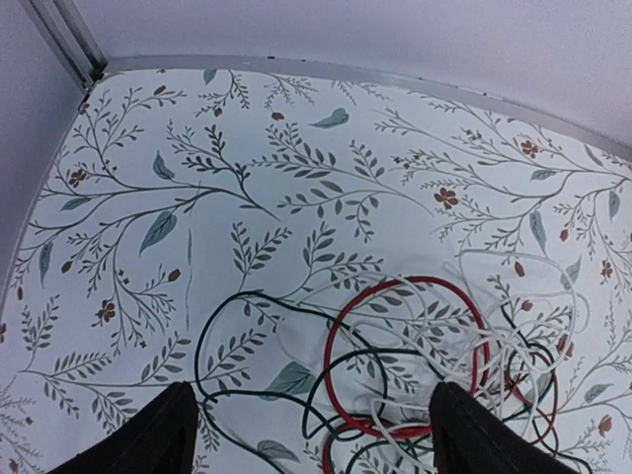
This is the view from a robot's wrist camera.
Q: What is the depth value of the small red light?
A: I can't see the small red light here.
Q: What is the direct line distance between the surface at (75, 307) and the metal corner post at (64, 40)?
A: Roughly 0.253 metres.
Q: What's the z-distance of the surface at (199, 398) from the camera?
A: I'd say 0.159 metres.
